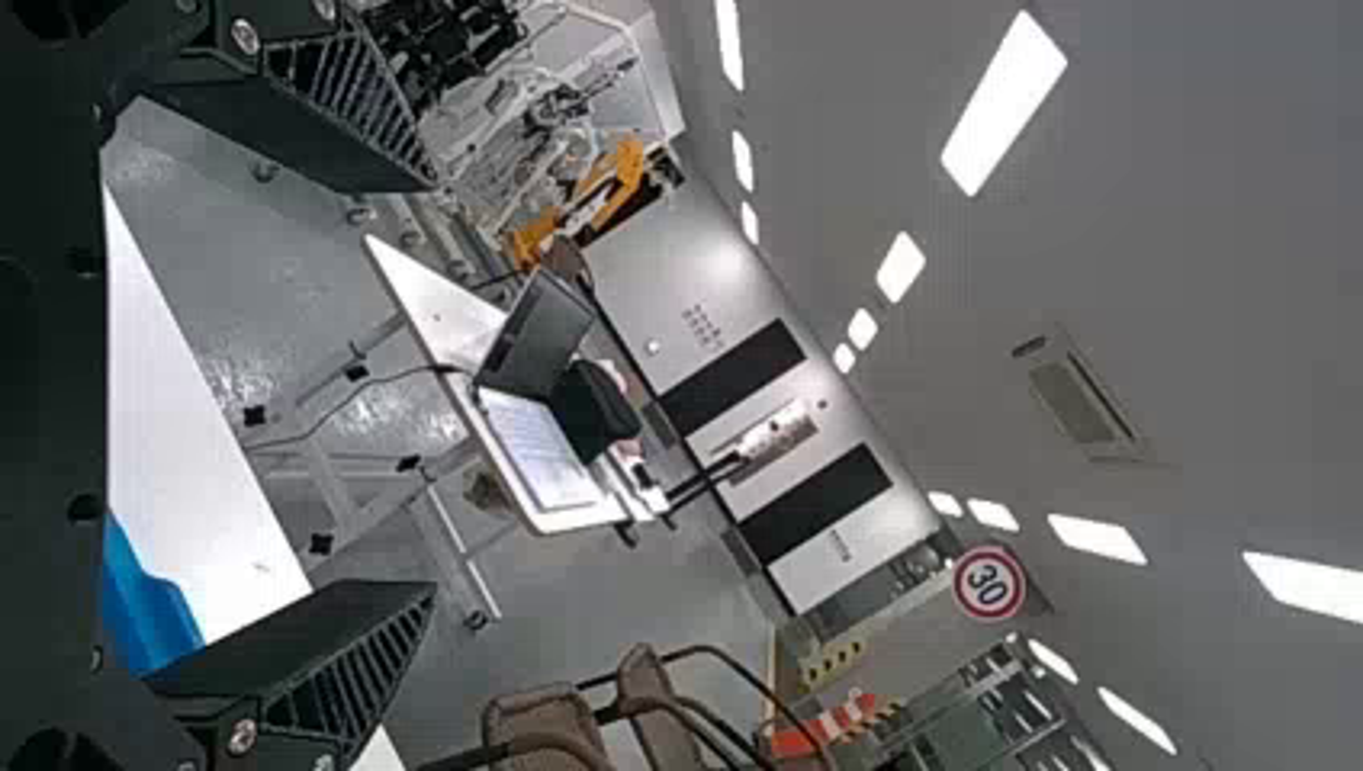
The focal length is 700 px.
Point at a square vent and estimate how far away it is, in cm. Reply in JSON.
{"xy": [1075, 399], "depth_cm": 391.6}
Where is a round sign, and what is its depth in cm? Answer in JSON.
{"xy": [991, 579], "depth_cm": 447.5}
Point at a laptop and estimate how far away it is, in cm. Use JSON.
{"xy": [551, 319], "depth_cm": 130.8}
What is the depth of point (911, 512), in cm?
972.9
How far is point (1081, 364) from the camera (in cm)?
368.6
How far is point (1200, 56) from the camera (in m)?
2.05
